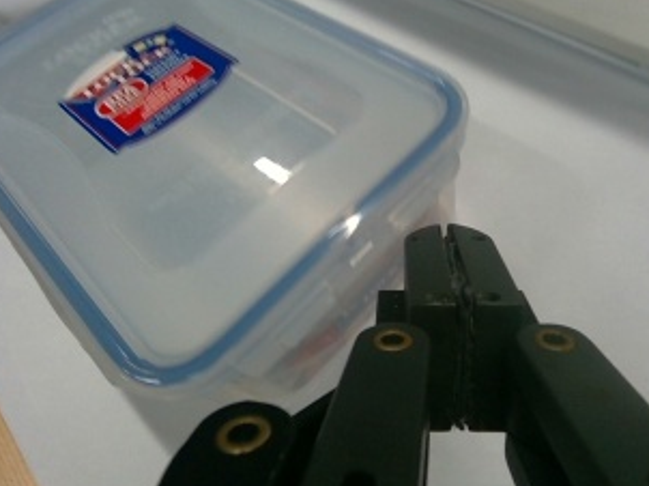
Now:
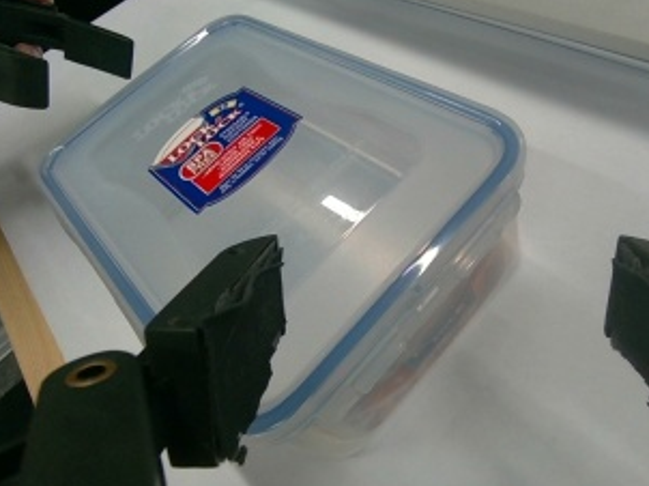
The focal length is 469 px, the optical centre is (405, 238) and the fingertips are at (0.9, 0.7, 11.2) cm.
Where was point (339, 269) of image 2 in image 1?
[267, 222]
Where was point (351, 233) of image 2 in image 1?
[280, 187]
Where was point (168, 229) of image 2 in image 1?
[79, 168]
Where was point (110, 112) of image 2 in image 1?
[14, 38]
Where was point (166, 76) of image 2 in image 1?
[85, 4]
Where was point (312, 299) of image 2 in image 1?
[238, 251]
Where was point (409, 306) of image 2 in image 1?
[341, 259]
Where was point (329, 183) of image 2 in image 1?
[259, 135]
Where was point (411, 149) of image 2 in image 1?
[350, 105]
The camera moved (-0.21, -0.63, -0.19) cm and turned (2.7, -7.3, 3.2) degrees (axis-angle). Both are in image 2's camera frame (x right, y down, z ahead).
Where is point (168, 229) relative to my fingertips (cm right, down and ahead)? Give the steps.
In image 1: (79, 168)
Lens distortion: small
Without the rotation = (79, 168) rotated by (-2.7, 7.3, -3.2) degrees = (160, 210)
Disparity in y = 210 − 229 = -19 px
Pixels from centre = 210 − 238 = -28 px
Depth = (focal length × move down − pixels from centre × move ahead) ÷ disparity = (469 × (-0.63) − (-28) × (-0.19)) ÷ (-19) = (-295.47 − 5.32) ÷ (-19) = -300.79 ÷ (-19) = 15.8 cm
Right of the camera = (x − centre x) × depth ÷ focal length = (168 − 405) × 15.8 ÷ 469 = -8.0 cm
Down from the camera = (y − centre y) × depth ÷ focal length = (229 − 238) × 15.8 ÷ 469 = -0.3 cm
Offset = (right, down, depth) − fingertips = (-8.0, -0.3, 15.8) − (0.9, 0.7, 11.2) = (-8.9, -1.0, 4.6) cm
Would the fingertips close on that exact spot? no
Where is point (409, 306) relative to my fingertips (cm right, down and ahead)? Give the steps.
In image 1: (341, 259)
Lens distortion: small
Without the rotation = (341, 259) rotated by (-2.7, 7.3, -3.2) degrees = (403, 283)
Disparity in y = 283 − 306 = -23 px
Pixels from centre = 283 − 238 = 45 px
Depth = (focal length × move down − pixels from centre × move ahead) ÷ disparity = (469 × (-0.63) − 45 × (-0.19)) ÷ (-23) = (-295.47 − (-8.55)) ÷ (-23) = -286.92 ÷ (-23) = 12.5 cm
Right of the camera = (x − centre x) × depth ÷ focal length = (409 − 405) × 12.5 ÷ 469 = 0.1 cm
Down from the camera = (y − centre y) × depth ÷ focal length = (306 − 238) × 12.5 ÷ 469 = 1.8 cm
Offset = (right, down, depth) − fingertips = (0.1, 1.8, 12.5) − (0.9, 0.7, 11.2) = (-0.8, 1.1, 1.3) cm
Would the fingertips close on that exact spot? maybe
